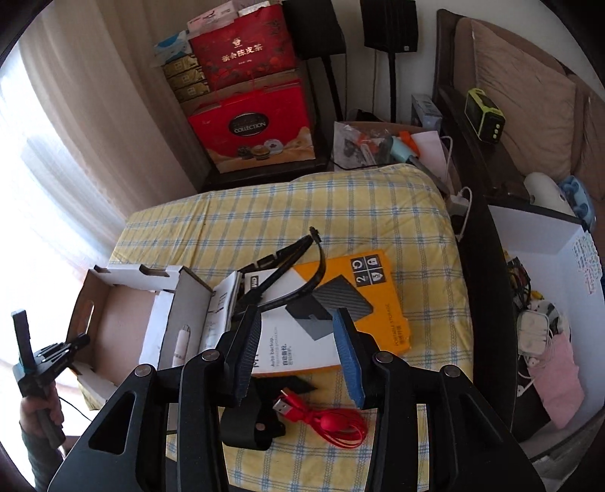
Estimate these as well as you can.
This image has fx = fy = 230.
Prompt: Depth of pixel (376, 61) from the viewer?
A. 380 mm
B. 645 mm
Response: B. 645 mm

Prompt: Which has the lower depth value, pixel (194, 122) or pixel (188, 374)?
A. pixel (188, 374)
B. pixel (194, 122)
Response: A. pixel (188, 374)

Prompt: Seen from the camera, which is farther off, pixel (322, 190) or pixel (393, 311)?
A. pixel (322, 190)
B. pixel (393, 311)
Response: A. pixel (322, 190)

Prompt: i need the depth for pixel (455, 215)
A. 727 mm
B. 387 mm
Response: B. 387 mm

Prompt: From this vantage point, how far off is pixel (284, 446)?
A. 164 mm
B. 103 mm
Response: A. 164 mm

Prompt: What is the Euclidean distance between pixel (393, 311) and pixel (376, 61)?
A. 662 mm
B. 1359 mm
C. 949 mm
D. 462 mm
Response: C. 949 mm

